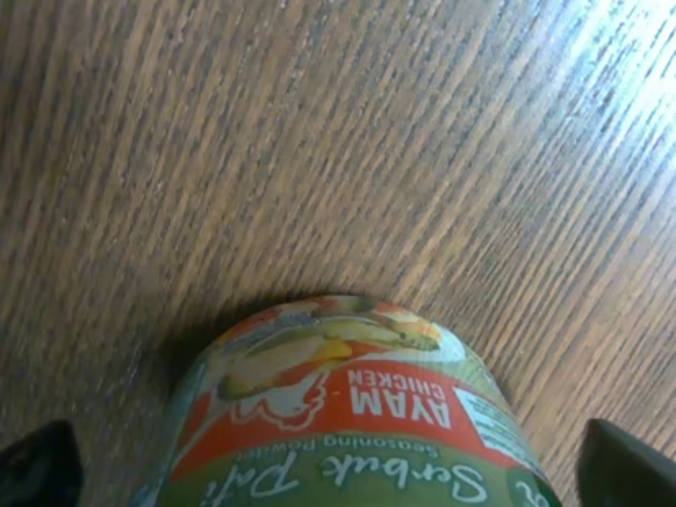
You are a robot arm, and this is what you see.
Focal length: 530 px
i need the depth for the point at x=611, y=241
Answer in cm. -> Approximately 10cm.
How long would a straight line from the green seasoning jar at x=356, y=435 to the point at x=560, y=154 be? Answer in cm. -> Approximately 6cm.
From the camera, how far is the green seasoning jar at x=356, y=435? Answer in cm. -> Approximately 6cm.
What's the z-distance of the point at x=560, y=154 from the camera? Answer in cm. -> Approximately 9cm.
